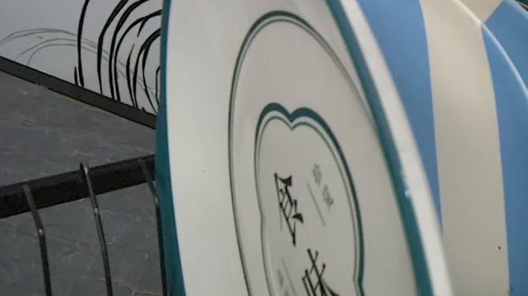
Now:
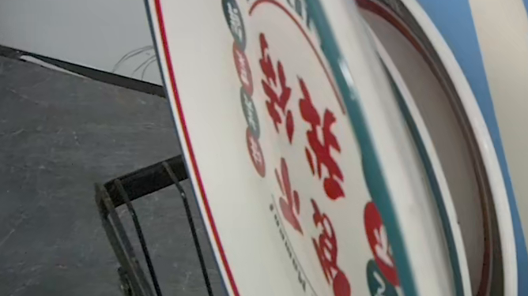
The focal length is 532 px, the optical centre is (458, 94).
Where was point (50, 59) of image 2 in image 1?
out of view
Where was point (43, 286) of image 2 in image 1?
out of view
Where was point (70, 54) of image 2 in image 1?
out of view
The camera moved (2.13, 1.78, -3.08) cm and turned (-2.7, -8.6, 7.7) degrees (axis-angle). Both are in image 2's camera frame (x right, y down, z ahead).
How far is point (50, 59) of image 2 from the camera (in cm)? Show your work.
Match in image 1: out of view, so can't triangulate
Estimated depth: about 72.9 cm
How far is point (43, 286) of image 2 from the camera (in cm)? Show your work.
Match in image 1: out of view, so can't triangulate
Estimated depth: about 47.6 cm
